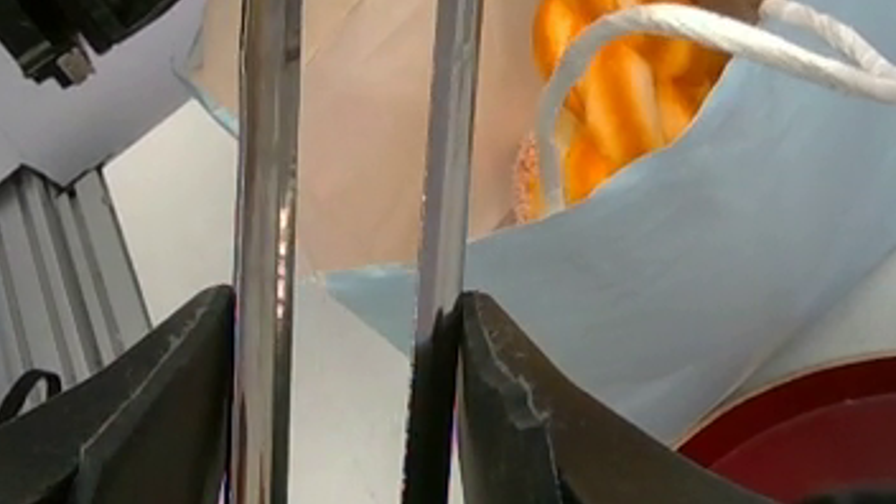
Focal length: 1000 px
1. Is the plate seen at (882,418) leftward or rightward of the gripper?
Right
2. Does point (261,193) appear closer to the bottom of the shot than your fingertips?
No
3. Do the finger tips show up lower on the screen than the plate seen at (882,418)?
No
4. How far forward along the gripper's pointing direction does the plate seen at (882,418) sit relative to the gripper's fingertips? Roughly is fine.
~4 in
